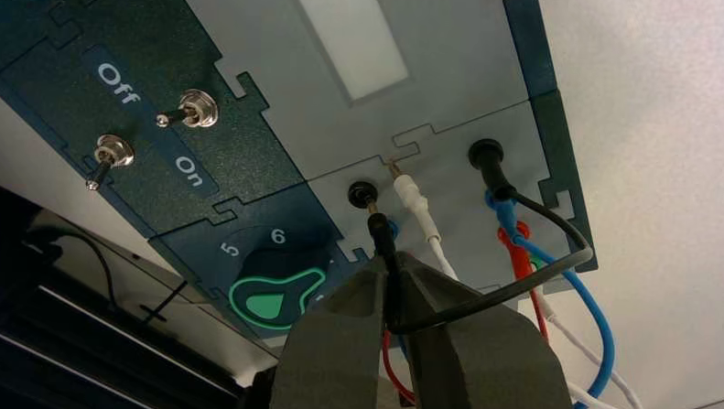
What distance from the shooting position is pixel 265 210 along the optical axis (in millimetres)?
192

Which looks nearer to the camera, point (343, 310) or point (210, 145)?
point (343, 310)

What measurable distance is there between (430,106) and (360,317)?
91mm

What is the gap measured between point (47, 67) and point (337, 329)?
6.66 inches

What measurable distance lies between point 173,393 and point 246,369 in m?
0.161

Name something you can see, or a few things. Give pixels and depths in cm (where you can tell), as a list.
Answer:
- black socket [360, 192]: 17.5 cm
- black wire [502, 296]

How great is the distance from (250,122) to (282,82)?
24mm

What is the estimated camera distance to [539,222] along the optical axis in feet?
0.569

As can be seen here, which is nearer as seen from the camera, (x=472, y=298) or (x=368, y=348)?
(x=368, y=348)

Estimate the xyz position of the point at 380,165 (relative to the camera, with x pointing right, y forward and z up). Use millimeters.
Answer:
(8, 166, 17)

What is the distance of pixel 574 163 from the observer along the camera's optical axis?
0.502ft

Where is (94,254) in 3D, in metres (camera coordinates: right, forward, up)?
(-0.324, 0.476, -0.061)

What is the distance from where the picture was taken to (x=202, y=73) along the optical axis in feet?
0.500

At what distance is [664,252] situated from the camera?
0.278 m

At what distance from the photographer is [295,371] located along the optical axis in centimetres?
7.1

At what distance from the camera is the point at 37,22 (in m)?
0.149

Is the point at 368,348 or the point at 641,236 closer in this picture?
the point at 368,348

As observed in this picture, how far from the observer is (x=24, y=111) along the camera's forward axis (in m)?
0.176
